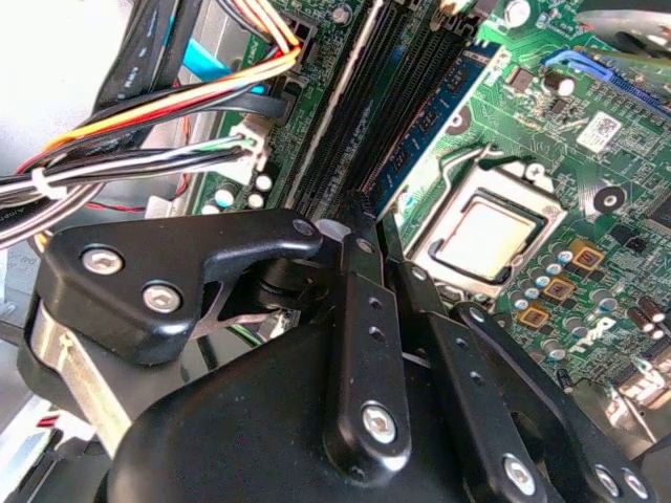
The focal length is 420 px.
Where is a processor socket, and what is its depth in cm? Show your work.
Position in the image: (493, 224)
Edges: (444, 282), (526, 181)
Size in pixels = √((526 − 444)² + (282 − 181)²) = 130 px
True size ≈ 5.5 cm
Depth = focal length × true size / size in pixels = 420 × 5.5 / 130 = 17.8 cm
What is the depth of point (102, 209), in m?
0.20
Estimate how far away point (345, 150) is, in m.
0.16
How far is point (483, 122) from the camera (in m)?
0.16
